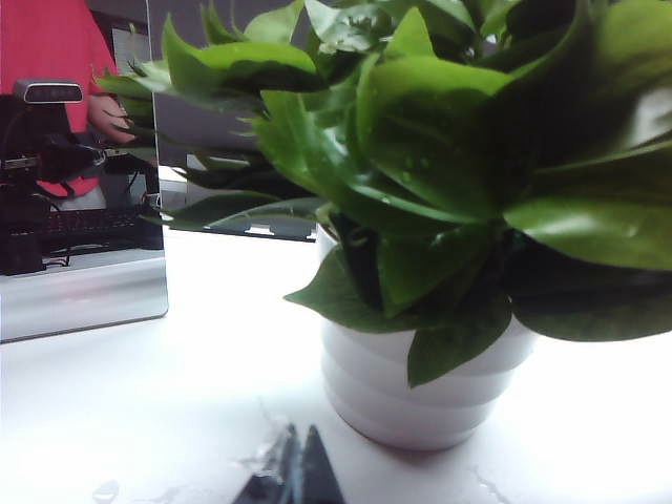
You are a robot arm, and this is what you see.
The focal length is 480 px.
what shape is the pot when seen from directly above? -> round
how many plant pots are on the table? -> just one
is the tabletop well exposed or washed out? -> washed out and very bright
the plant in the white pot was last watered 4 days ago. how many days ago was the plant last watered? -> 4 days ago
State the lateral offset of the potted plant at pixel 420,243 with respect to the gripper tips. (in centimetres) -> 3.5 cm right
